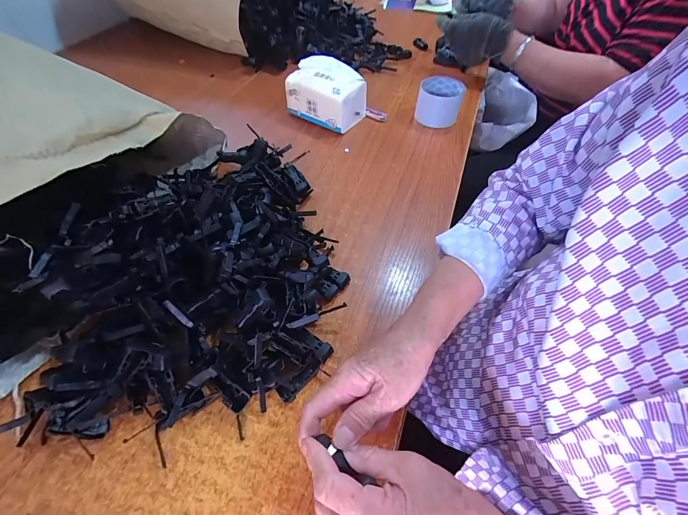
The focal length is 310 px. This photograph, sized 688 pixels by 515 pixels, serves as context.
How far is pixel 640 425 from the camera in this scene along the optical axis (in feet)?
0.614

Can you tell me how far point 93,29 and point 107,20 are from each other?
0.047 m

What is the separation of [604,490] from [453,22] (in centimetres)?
77.5

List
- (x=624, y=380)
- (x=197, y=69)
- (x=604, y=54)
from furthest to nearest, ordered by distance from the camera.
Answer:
(x=197, y=69), (x=604, y=54), (x=624, y=380)

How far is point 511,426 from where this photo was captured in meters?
0.279

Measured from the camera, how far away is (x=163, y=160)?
55.3 cm

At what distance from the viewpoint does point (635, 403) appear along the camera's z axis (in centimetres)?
19.0

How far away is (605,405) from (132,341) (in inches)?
15.52

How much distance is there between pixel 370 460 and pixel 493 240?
0.226 meters

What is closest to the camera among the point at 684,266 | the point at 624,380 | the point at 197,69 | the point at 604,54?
the point at 684,266

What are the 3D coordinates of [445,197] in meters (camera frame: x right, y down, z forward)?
(0.162, -0.096, 0.496)

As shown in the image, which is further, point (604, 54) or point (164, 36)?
point (164, 36)

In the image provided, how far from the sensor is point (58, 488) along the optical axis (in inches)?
10.79

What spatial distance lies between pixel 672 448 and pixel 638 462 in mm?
35

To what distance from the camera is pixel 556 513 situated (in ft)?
0.828

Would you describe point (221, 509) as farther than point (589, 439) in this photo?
Yes

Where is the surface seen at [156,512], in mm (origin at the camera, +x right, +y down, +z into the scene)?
(-160, 219, 267)

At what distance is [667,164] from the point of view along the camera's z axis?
18.1 cm

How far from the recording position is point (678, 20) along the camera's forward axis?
0.490 metres

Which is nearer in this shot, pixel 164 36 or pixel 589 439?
pixel 589 439

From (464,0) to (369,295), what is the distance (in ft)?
2.270

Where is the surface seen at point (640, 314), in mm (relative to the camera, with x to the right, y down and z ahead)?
(183, 35, 192)

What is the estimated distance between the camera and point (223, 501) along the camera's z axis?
0.894 ft
